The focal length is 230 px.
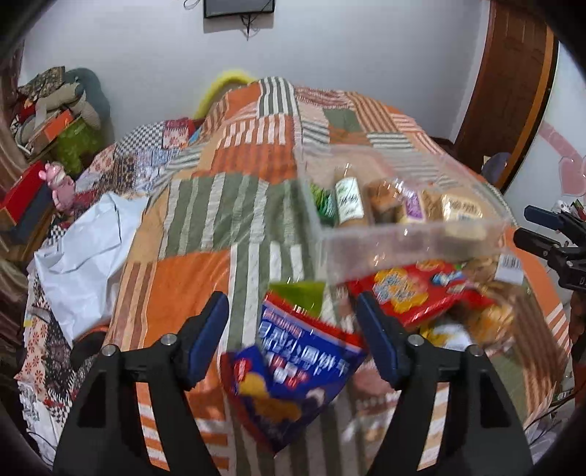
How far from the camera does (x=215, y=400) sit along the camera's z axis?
0.136 meters

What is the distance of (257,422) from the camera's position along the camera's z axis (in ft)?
0.329

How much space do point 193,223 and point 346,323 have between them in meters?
0.205

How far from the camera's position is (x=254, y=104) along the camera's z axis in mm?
519

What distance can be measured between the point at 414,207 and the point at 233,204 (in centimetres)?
22.5

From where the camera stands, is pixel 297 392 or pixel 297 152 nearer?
pixel 297 392

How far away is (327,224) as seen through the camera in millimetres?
253

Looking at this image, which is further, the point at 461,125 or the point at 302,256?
the point at 461,125

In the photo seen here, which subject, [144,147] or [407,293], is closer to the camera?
[407,293]

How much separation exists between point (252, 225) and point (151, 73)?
4.685ft

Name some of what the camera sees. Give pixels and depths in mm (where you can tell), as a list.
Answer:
- clear plastic bin (414, 242)
- white plastic bag (88, 256)
- blue chip bag (289, 370): 118 mm
- patchwork quilt (256, 147): 423 mm
- cracker roll (350, 201): 230 mm
- red bag (407, 293): 159 mm

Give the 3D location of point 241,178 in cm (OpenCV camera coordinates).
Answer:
(-7.0, -7.8, 29.4)

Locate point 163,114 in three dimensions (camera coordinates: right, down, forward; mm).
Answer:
(-852, -800, 1132)

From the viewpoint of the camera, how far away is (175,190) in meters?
0.286

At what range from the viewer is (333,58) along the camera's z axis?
111.2 cm

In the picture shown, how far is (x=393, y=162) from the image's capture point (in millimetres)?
282

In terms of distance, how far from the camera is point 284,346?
5.24 inches

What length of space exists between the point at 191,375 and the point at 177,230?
8.98 inches
